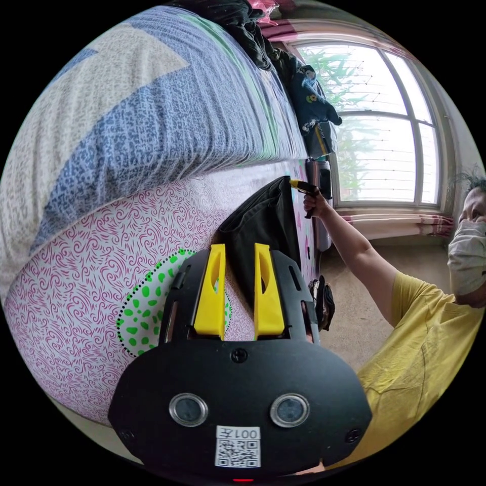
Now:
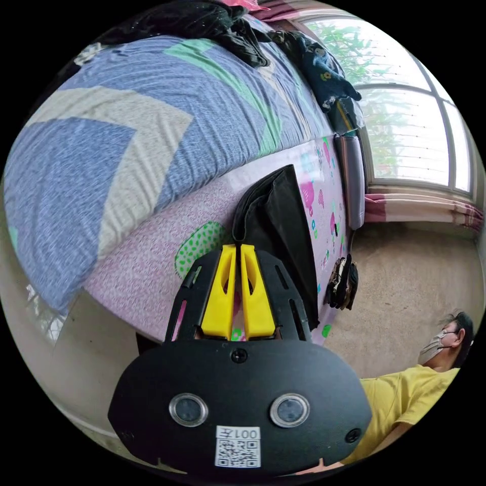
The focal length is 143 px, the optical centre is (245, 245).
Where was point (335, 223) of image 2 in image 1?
[308, 246]
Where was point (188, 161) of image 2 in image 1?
[160, 110]
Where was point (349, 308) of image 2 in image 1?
[327, 329]
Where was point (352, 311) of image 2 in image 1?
[329, 332]
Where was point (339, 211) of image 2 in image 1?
[310, 234]
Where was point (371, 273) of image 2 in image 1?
[342, 291]
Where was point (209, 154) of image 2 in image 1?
[203, 118]
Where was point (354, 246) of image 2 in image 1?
[322, 268]
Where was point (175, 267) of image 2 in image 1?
[122, 339]
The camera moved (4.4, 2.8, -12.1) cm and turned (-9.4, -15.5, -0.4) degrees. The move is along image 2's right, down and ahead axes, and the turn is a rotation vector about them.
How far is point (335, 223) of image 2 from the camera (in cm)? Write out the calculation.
In image 1: (308, 246)
Lens distortion: too large to triangulate
Estimated depth ≈ 99.2 cm
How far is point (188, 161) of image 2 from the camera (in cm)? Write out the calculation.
In image 1: (160, 110)
Lens distortion: too large to triangulate
Estimated depth ≈ 17.2 cm
